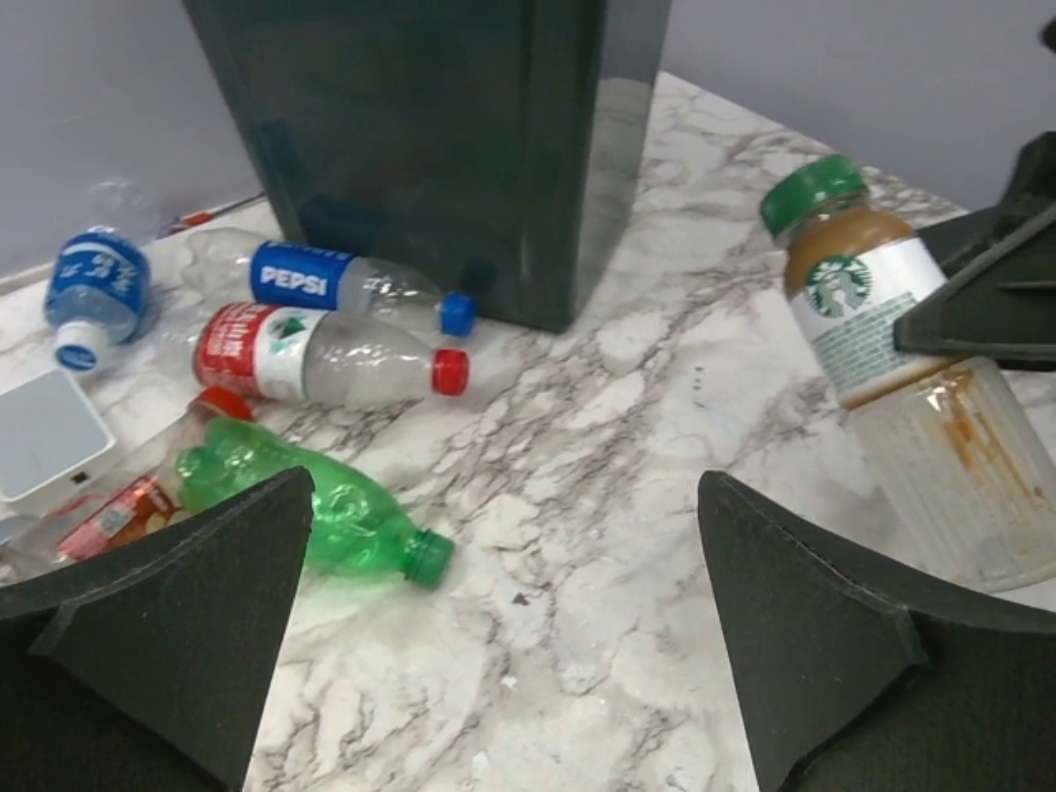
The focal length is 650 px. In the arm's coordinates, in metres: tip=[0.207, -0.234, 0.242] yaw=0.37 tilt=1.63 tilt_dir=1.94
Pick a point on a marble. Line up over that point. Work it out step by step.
Marble: at (563, 664)
Where the gripper would land: (519, 761)
Error right in the image ≈ 0.023 m
Error up in the image ≈ 0.047 m
Image right, in the arm's axes = (cos(yaw), sin(yaw)) = (cos(0.37), sin(0.37)) = (0.932, 0.362)
Image up, in the arm's axes = (-sin(yaw), cos(yaw)) = (-0.362, 0.932)
Move = error right · image right + error up · image up = 0.023 · (0.932, 0.362) + 0.047 · (-0.362, 0.932) = (0.004, 0.052) m
New position = tip + move = (0.207, -0.234) + (0.004, 0.052) = (0.211, -0.182) m
Length of the move = √(0.004² + 0.052²) = 0.052 m
Already lined up (within 0.02 m)? 0.052 ≥ 0.02, so no
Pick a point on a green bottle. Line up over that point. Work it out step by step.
Green bottle: at (365, 535)
Where the gripper would land: (519, 761)
Error right in the image ≈ -0.084 m
Error up in the image ≈ 0.100 m
Image right, in the arm's axes = (cos(yaw), sin(yaw)) = (cos(0.37), sin(0.37)) = (0.932, 0.362)
Image up, in the arm's axes = (-sin(yaw), cos(yaw)) = (-0.362, 0.932)
Move = error right · image right + error up · image up = -0.084 · (0.932, 0.362) + 0.100 · (-0.362, 0.932) = (-0.114, 0.063) m
New position = tip + move = (0.207, -0.234) + (-0.114, 0.063) = (0.093, -0.171) m
Length of the move = √((-0.114)² + 0.063²) = 0.130 m
Already lined up (within 0.02 m)? 0.130 ≥ 0.02, so no
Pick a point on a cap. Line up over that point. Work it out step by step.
Cap: at (830, 177)
Where the gripper would land: (519, 761)
Error right in the image ≈ 0.123 m
Error up in the image ≈ 0.145 m
Image right, in the arm's axes = (cos(yaw), sin(yaw)) = (cos(0.37), sin(0.37)) = (0.932, 0.362)
Image up, in the arm's axes = (-sin(yaw), cos(yaw)) = (-0.362, 0.932)
Move = error right · image right + error up · image up = 0.123 · (0.932, 0.362) + 0.145 · (-0.362, 0.932) = (0.062, 0.180) m
New position = tip + move = (0.207, -0.234) + (0.062, 0.180) = (0.269, -0.054) m
Length of the move = √(0.062² + 0.180²) = 0.190 m
Already lined up (within 0.02 m)? 0.190 ≥ 0.02, so no
